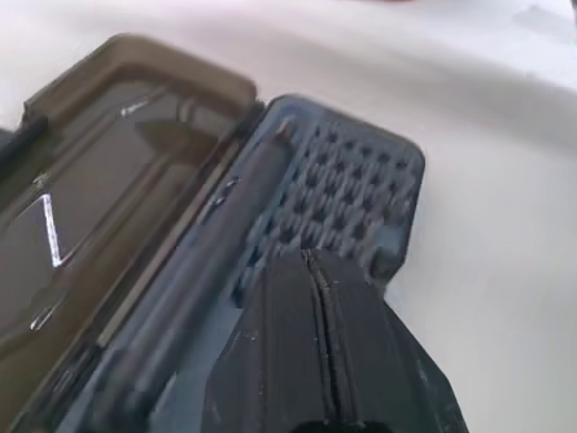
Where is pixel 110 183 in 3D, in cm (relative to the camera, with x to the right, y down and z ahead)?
(-7.3, -1.4, 20.7)

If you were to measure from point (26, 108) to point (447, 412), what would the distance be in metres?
0.213

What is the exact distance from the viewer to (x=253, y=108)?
259mm

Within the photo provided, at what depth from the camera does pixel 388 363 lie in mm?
63

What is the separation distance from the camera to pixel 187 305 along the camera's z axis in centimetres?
16.1

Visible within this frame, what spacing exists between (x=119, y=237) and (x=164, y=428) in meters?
0.078

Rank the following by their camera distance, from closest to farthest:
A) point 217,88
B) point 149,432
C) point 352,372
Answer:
point 352,372, point 149,432, point 217,88

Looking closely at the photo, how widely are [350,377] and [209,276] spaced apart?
0.381 ft

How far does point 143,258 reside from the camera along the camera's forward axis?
19.0 centimetres

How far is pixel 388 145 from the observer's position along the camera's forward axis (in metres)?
0.243

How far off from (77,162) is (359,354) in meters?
0.178

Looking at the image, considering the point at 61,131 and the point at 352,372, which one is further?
the point at 61,131

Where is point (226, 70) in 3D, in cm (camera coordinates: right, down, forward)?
(-3.3, -7.8, 27.2)

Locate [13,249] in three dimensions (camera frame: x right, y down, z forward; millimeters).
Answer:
(-99, 12, 177)

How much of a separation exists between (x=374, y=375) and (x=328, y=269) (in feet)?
0.074

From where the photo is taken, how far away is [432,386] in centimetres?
6.3

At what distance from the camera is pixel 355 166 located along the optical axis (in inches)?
9.00

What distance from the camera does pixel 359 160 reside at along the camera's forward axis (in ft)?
0.761

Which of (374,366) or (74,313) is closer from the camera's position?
(374,366)

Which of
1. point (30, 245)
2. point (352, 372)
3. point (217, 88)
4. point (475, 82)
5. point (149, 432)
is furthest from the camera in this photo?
point (475, 82)

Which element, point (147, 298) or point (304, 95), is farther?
point (304, 95)

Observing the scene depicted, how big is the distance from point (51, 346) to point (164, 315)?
0.131 feet

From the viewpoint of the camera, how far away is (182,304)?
0.526 ft
